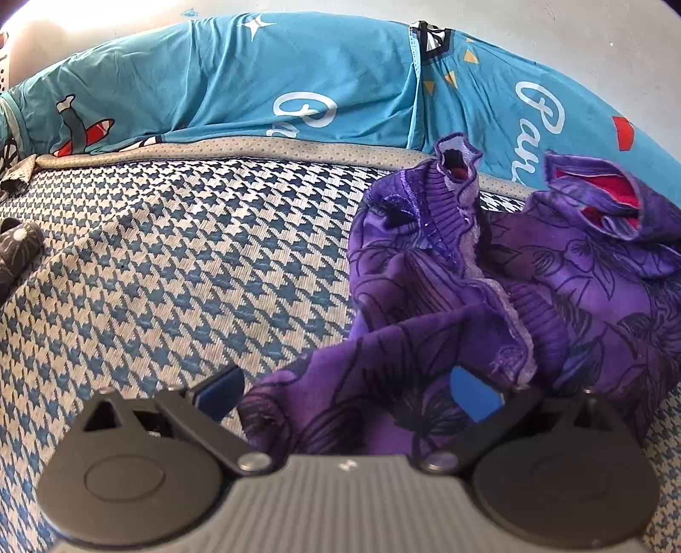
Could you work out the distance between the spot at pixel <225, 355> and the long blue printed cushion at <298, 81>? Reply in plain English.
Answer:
My estimate is 30.6 cm.
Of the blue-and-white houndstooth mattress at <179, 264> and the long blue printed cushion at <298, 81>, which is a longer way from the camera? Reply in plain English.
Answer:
The long blue printed cushion is deeper.
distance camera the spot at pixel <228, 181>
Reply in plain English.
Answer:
Somewhere near 28.9 cm.
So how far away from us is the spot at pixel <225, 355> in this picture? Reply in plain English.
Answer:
That's 18.6 cm.
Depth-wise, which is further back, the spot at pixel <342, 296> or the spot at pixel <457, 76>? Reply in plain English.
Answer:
The spot at pixel <457, 76> is more distant.
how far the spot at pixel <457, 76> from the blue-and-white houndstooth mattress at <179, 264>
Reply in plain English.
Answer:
The distance is about 35.0 cm.
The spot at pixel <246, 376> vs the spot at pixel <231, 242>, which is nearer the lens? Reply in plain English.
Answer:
The spot at pixel <246, 376> is closest.
